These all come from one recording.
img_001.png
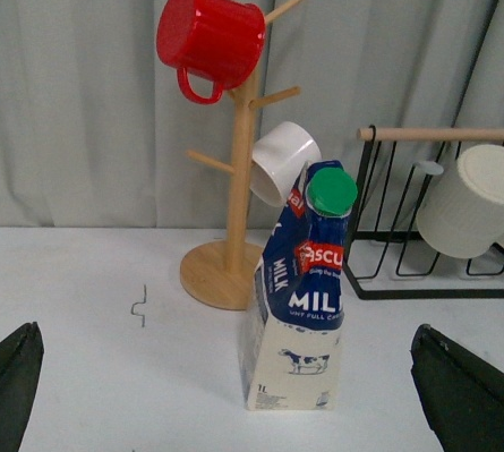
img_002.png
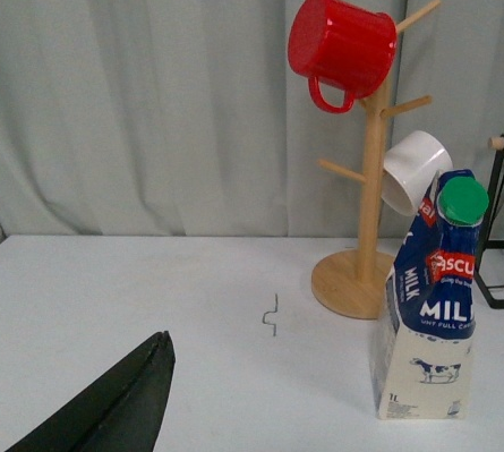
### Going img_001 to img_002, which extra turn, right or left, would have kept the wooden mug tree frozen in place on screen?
Right

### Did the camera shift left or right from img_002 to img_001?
Right

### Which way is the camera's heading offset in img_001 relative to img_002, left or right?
Right

